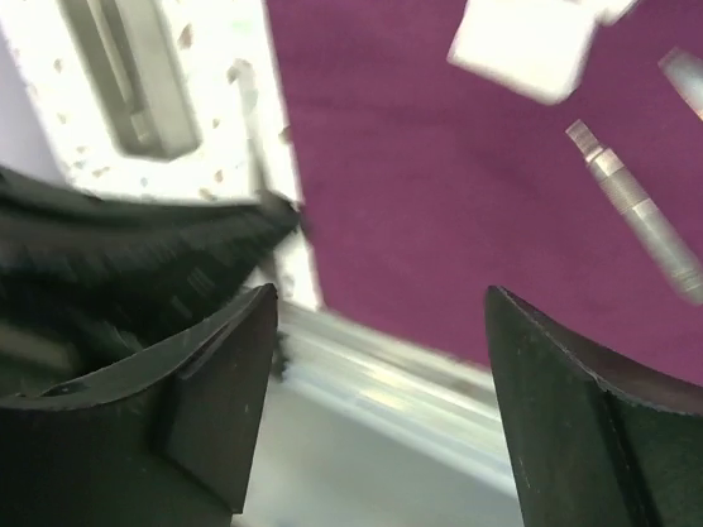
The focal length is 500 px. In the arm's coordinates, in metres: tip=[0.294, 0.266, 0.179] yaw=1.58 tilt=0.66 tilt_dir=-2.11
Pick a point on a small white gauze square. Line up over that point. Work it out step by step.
Small white gauze square: pixel (524, 34)
Where the gripper would land: (551, 136)
Error right in the picture ≈ -0.023 m
Error up in the picture ≈ 0.050 m
Picture right, in the arm's axes = (cos(yaw), sin(yaw)) = (cos(1.58), sin(1.58)) = (-0.009, 1.000)
Picture up, in the arm's axes = (-sin(yaw), cos(yaw)) = (-1.000, -0.009)
Move = error right × picture right + error up × picture up = -0.023 × (-0.009, 1.000) + 0.050 × (-1.000, -0.009) = (-0.050, -0.023) m
Target = tip + move = (0.294, 0.266) + (-0.050, -0.023) = (0.244, 0.243) m
Length of the move = √((-0.050)² + (-0.023)²) = 0.055 m
Already lined up (within 0.02 m)? 0.055 ≥ 0.02, so no
